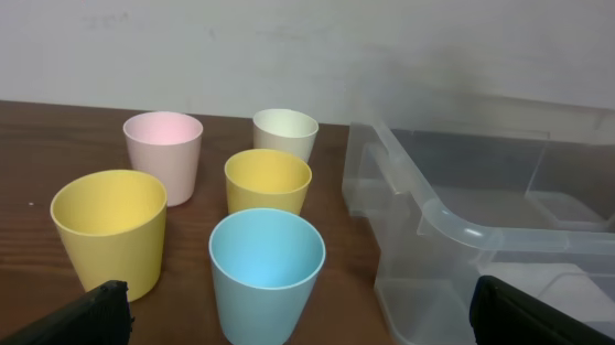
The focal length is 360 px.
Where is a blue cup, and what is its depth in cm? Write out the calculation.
Pixel: (267, 246)
Opposite edges: (228, 339), (284, 210)
Size in the image = √((284 - 228)² + (339 - 210)²) = 141 px
True size ≈ 9.9 cm
Depth = focal length × true size / size in the image = 360 × 9.9 / 141 = 25.3 cm
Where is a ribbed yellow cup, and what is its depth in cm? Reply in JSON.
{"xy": [108, 207], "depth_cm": 29.1}
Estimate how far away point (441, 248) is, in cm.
20.3
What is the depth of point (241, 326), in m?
0.236
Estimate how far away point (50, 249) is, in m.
0.311
